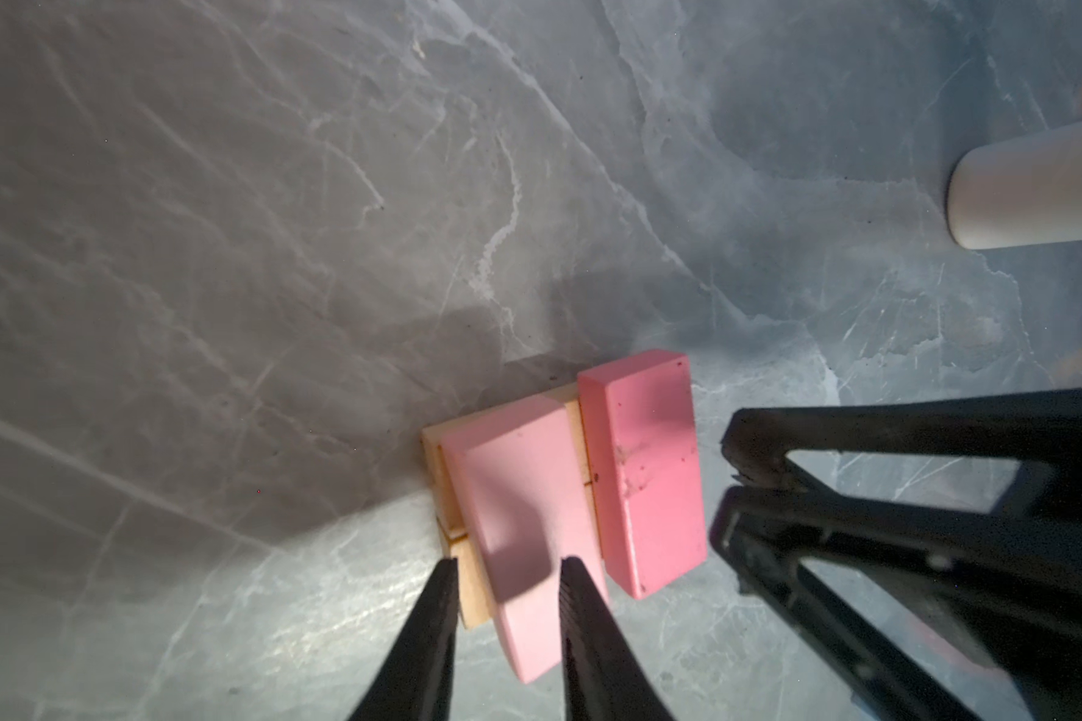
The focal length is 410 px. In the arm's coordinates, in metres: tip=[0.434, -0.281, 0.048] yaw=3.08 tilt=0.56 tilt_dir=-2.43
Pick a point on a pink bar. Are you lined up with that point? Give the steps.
Pink bar: pixel (636, 392)
Where the gripper would land: (501, 577)
Offset right in the image: about 0.038 m
Offset up in the image: about 0.039 m
Image right, in the arm's axes = (cos(yaw), sin(yaw)) = (cos(3.08), sin(3.08)) = (-0.998, 0.062)
Image up, in the arm's axes = (-sin(yaw), cos(yaw)) = (-0.062, -0.998)
Move = offset right * image right + offset up * image up = 0.038 * (-0.998, 0.062) + 0.039 * (-0.062, -0.998) = (-0.040, -0.037) m
Goal = tip + move = (0.434, -0.281) + (-0.040, -0.037) = (0.394, -0.318) m
Length of the move = sqrt((-0.040)^2 + (-0.037)^2) = 0.054 m
Lined up (within 0.02 m)? 0.054 >= 0.02, so no
